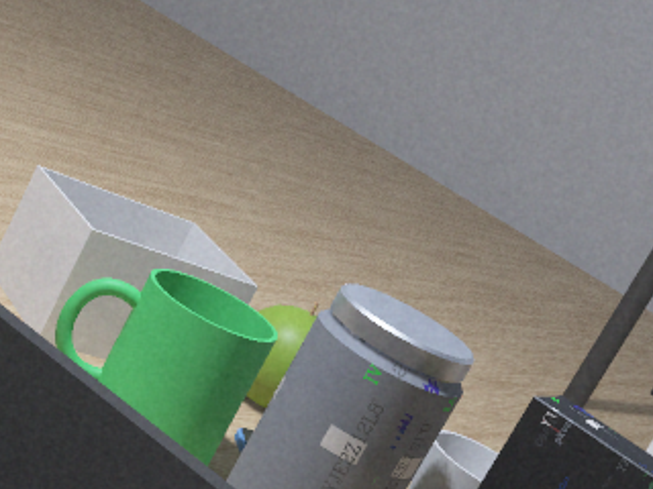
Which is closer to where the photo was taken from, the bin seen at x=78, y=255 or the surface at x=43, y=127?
The bin seen at x=78, y=255
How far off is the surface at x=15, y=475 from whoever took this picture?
About 0.640 meters
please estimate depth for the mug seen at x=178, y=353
About 0.762 meters
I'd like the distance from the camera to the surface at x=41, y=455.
About 0.634 meters
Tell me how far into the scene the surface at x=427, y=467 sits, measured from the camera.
About 0.793 meters
